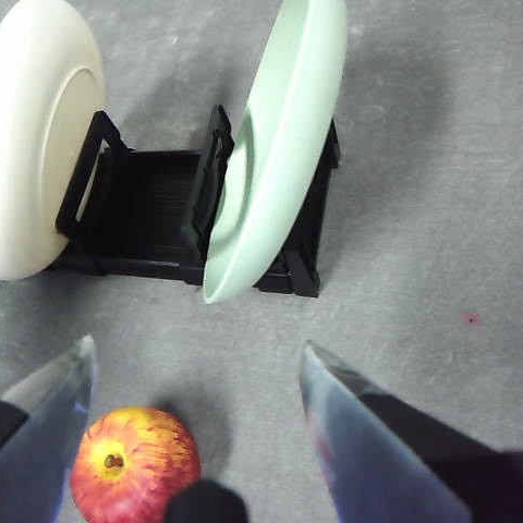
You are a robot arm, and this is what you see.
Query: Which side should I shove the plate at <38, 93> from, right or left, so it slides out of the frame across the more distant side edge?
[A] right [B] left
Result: B
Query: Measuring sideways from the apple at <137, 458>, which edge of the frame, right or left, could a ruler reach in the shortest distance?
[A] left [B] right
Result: A
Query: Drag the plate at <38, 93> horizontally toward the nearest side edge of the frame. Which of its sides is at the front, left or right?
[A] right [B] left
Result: B
